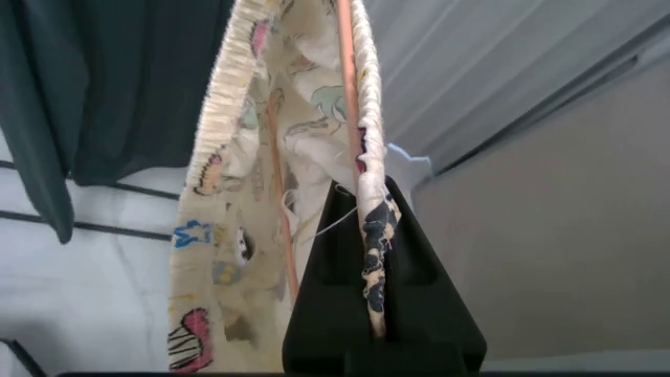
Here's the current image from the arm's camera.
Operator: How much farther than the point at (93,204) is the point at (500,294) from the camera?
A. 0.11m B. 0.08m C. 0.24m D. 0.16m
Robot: C
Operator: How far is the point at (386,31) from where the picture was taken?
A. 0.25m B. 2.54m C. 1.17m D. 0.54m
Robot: C
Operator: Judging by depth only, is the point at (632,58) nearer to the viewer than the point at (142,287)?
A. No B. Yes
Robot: A
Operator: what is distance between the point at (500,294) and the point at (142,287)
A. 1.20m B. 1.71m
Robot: A
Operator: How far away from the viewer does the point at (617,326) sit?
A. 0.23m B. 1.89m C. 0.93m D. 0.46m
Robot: C
